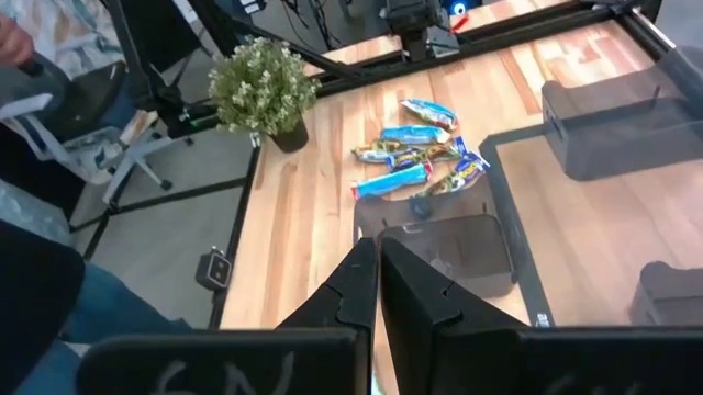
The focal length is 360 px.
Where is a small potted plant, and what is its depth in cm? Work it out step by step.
Location: (261, 89)
Opposite edges: (211, 82), (312, 103)
Size in the image = sqrt((312 - 211)^2 + (103 - 82)^2) = 103 px
Physical size: about 17.3 cm
Depth = focal length * physical size / size in the image = 360 * 17.3 / 103 = 60.5 cm
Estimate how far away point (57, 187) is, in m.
2.289
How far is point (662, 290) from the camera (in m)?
0.350
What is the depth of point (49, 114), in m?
1.875
